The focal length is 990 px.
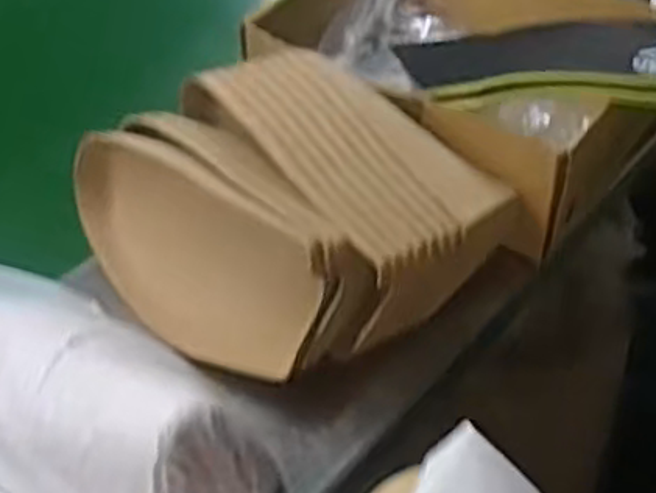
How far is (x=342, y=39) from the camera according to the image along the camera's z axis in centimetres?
77.9

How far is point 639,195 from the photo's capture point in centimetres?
116.3

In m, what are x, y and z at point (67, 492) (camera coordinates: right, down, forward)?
(-0.128, 0.120, 0.507)

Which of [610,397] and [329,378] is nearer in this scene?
[329,378]

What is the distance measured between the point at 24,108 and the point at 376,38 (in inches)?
28.85

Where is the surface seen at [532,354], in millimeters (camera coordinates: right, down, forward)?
(171, 91, 822)

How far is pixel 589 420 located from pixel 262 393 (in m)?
0.425

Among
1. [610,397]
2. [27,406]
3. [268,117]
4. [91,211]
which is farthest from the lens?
[610,397]

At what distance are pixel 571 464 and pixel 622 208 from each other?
0.237 meters

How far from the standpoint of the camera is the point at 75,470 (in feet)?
1.652

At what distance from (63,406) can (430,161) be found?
247 millimetres

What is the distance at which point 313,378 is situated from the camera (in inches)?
23.61

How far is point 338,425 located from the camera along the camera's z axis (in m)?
0.583

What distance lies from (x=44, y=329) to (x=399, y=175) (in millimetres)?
218

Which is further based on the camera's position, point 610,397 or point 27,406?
point 610,397

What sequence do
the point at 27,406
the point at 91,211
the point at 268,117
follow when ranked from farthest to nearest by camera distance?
the point at 91,211
the point at 268,117
the point at 27,406

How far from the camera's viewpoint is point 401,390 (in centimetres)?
61.2

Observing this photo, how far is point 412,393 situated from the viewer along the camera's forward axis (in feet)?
2.030

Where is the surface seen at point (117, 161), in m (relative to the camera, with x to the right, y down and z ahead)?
(-0.137, -0.056, 0.653)

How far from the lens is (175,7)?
1255 millimetres

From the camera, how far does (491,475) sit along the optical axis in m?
0.329

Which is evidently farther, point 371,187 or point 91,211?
point 91,211

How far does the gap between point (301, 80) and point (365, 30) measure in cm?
18.4
